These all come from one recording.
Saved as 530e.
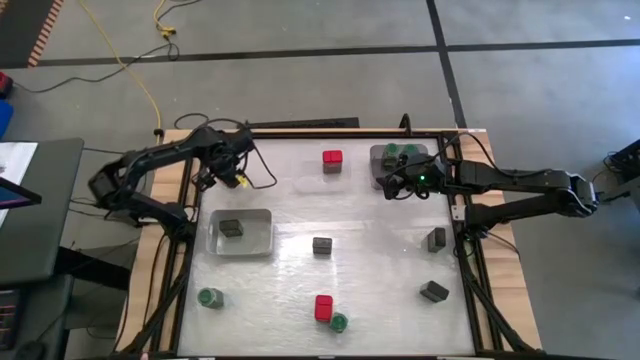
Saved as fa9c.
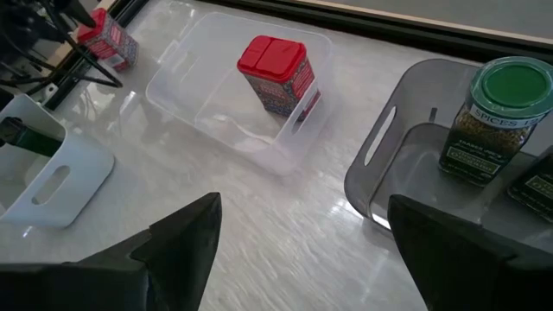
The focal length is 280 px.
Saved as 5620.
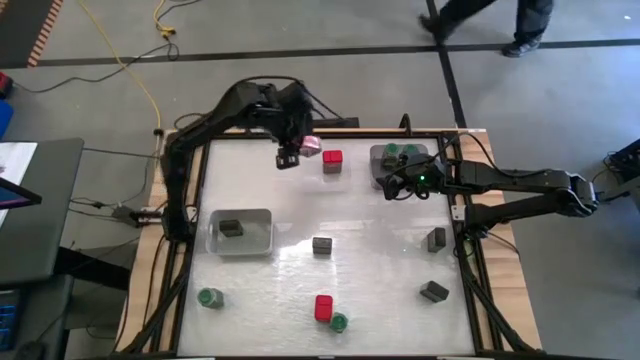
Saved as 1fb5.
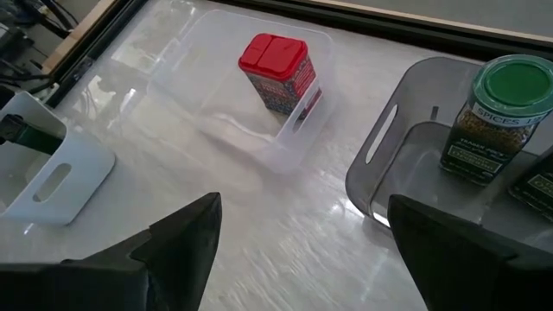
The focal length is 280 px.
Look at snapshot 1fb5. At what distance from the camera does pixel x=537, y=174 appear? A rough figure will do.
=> The depth of pixel x=537, y=174 is 0.19 m.
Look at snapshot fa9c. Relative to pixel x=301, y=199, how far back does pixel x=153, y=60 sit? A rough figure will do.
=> The difference in camera distance, pixel x=153, y=60 minus pixel x=301, y=199, is 0.20 m.
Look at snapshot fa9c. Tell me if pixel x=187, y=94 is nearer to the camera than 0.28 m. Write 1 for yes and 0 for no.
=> 0
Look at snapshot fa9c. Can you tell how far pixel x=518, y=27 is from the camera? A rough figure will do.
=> Relative to the camera, pixel x=518, y=27 sits at a depth of 0.29 m.
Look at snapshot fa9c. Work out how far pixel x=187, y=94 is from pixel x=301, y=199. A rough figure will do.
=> Measured in 3D, the distance from pixel x=187, y=94 to pixel x=301, y=199 is 0.26 m.
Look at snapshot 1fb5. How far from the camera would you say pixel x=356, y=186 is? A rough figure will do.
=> The range from the camera to pixel x=356, y=186 is 0.22 m.
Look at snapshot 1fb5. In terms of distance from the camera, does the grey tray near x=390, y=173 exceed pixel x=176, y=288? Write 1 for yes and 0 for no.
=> 1
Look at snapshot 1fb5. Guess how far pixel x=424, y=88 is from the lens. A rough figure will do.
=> The distance from the camera to pixel x=424, y=88 comes out to 0.24 m.
